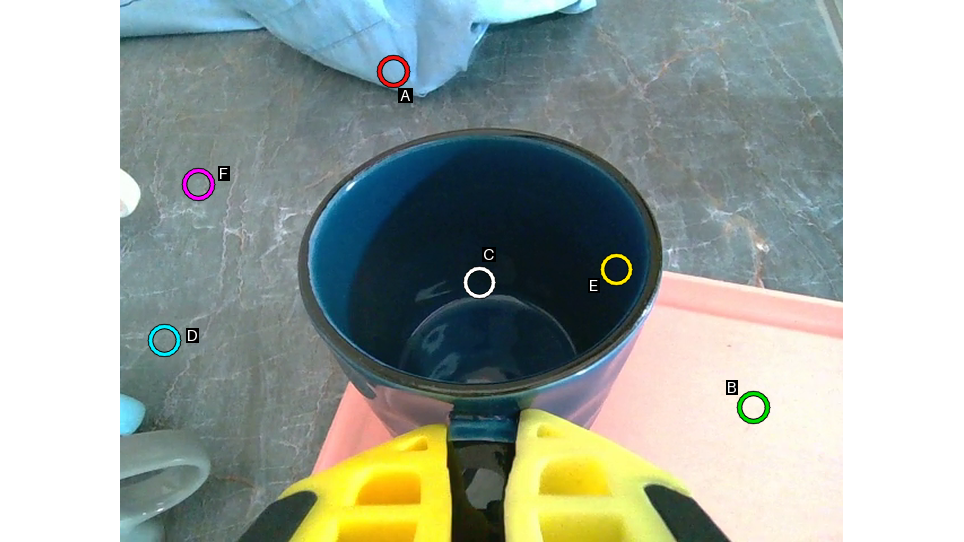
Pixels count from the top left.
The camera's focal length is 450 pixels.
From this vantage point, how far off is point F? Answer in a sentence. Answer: The photo places point F at a depth of 0.269 m.
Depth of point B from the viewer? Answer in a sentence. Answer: From the viewpoint of this photo, point B is 0.180 m away.
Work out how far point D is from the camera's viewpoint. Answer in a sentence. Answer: Point D has a depth from the camera of 0.215 m.
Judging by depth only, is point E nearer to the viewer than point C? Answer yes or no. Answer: Yes.
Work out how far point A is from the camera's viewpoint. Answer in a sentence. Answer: The estimated depth of point A from the camera is 0.286 m.
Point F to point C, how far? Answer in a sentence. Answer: Going straight from point F to point C covers 0.204 m.
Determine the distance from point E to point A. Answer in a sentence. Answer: The segment joining point E and point A has a length of 0.224 m.
